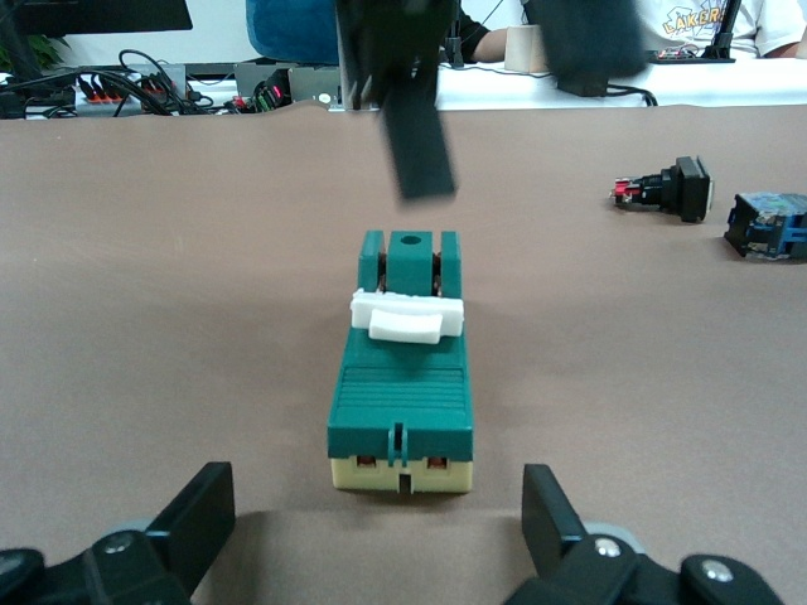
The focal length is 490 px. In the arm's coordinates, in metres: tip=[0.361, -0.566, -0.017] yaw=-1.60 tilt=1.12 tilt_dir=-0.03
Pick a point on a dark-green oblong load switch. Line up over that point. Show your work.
Dark-green oblong load switch: pixel (401, 385)
Spot straight below the gripper: (376, 492)
Offset right in the image ≈ 0.009 m
Offset up in the image ≈ 0.012 m
Image right, in the arm's axes = (cos(yaw), sin(yaw)) = (cos(-1.60), sin(-1.60)) = (-0.029, -1.000)
Image up, in the arm's axes = (-sin(yaw), cos(yaw)) = (1.000, -0.029)
Move = offset right * image right + offset up * image up = 0.009 * (-0.029, -1.000) + 0.012 * (1.000, -0.029) = (0.012, -0.009) m
New position = tip + move = (0.361, -0.566) + (0.012, -0.009) = (0.373, -0.575) m
Distance to move = sqrt(0.012^2 + (-0.009)^2) = 0.015 m
Already lined up (within 0.02 m)? 0.015 < 0.02, so yes
